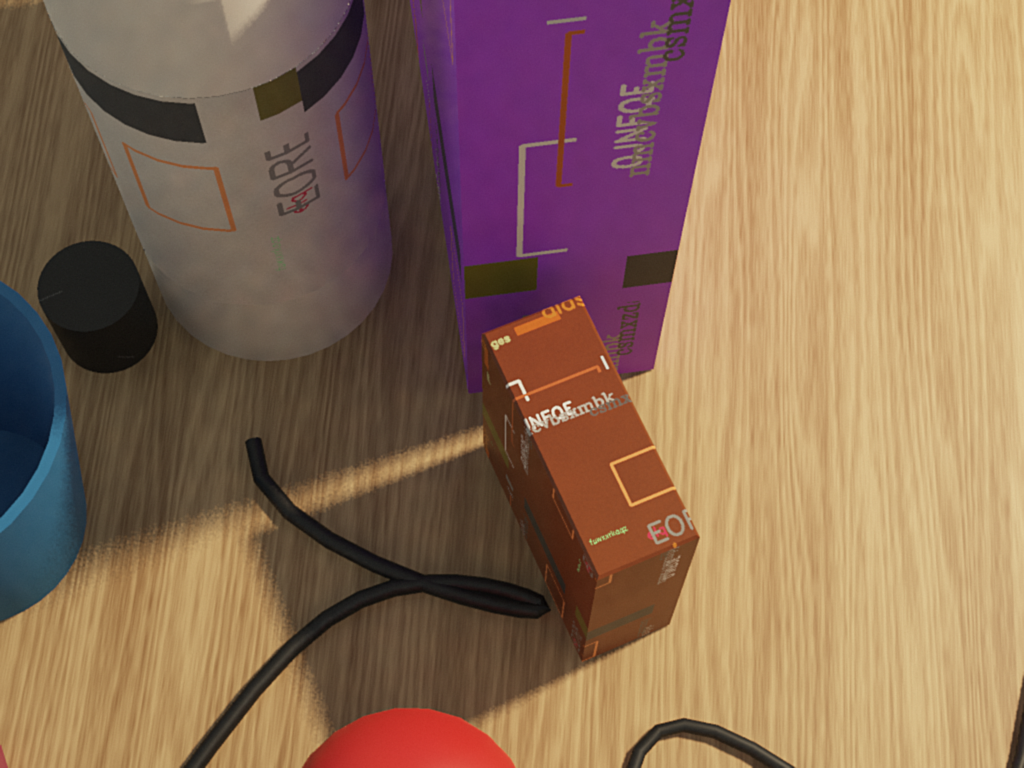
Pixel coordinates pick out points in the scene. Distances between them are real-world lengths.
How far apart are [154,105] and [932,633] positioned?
10.59 inches

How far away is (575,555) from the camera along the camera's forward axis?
441 millimetres

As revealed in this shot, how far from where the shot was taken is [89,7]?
1.226 feet

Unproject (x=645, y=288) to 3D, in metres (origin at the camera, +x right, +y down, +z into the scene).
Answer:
(0.037, -0.027, 0.482)

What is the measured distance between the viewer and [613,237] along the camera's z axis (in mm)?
451

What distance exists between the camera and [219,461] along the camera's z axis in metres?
0.524

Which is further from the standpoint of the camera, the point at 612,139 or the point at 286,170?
the point at 286,170

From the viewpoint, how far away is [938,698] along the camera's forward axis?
497 mm

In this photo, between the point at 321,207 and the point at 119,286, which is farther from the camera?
the point at 119,286

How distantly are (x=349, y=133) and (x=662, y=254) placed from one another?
0.090m

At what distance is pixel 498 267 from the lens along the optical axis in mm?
457

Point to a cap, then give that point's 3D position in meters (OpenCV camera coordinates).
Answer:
[98,306], at (-0.123, -0.023, 0.509)

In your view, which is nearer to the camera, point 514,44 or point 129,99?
point 514,44

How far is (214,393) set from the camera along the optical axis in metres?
0.533

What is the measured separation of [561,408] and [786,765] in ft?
0.419

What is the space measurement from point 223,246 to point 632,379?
140 mm

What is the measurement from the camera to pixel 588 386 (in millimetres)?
444

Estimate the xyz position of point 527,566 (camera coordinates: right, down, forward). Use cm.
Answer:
(0.5, 5.4, 51.1)
